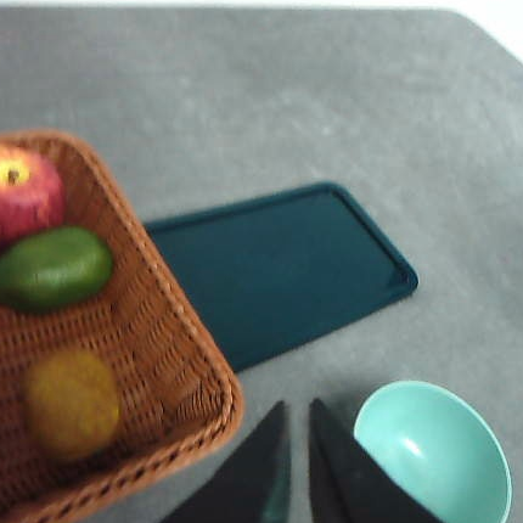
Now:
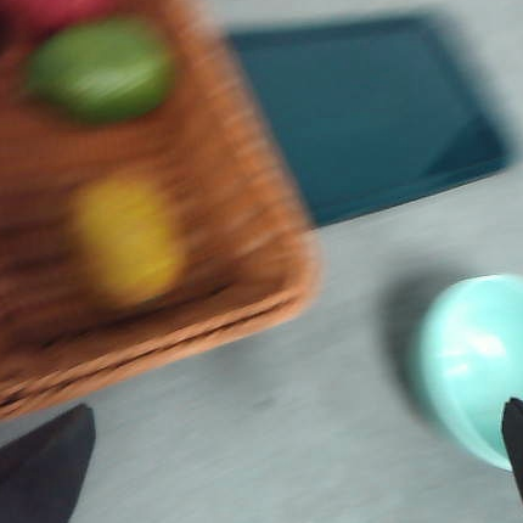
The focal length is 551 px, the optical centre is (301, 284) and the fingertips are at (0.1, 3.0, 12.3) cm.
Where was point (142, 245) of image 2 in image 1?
[85, 406]
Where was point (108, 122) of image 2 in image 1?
[56, 308]
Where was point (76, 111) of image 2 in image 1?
[28, 303]
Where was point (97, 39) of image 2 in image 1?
[49, 243]
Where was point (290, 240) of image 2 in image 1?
[215, 379]
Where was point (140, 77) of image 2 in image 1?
[83, 268]
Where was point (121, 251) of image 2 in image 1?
[66, 413]
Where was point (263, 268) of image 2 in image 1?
[194, 410]
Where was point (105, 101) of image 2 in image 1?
[53, 291]
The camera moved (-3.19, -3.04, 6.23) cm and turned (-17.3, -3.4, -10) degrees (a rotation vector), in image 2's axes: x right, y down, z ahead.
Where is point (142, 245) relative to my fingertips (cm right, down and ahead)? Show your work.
In image 1: (85, 406)
Lens distortion: small
Without the rotation = (85, 406) rotated by (17.3, 3.4, 10) degrees = (121, 202)
Shift in y = 202 − 245 = -43 px
Pixels from centre = 202 − 284 = -82 px
Depth = (focal length × move down − pixels from centre × move ahead) ÷ shift = (551 × (-3.04) − (-82) × 6.23) ÷ (-43) = (-1675.04 − (-510.86)) ÷ (-43) = -1164.18 ÷ (-43) = 27.1 cm
Right of the camera = (x − centre x) × depth ÷ focal length = (142 − 301) × 27.1 ÷ 551 = -7.8 cm
Down from the camera = (y − centre y) × depth ÷ focal length = (245 − 284) × 27.1 ÷ 551 = -1.9 cm
From the fingertips = (right, down, depth) − fingertips = (-7.8, -1.9, 27.1) − (0.1, 3.0, 12.3) = (-7.9, -4.9, 14.8) cm
Would closing now pinch that exact spot? no
